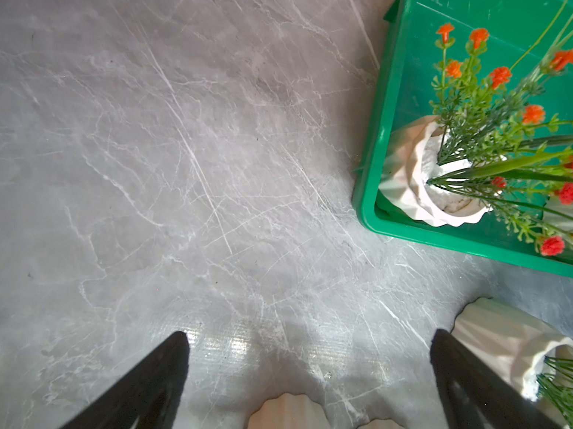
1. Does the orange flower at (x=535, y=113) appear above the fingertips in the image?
yes
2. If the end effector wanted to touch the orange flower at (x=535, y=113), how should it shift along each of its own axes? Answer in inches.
4.2 to the right, then 2.8 up, then 2.5 forward
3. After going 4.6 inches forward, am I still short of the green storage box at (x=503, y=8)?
yes
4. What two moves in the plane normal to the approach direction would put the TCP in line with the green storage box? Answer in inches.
7.7 to the right, then 5.5 up
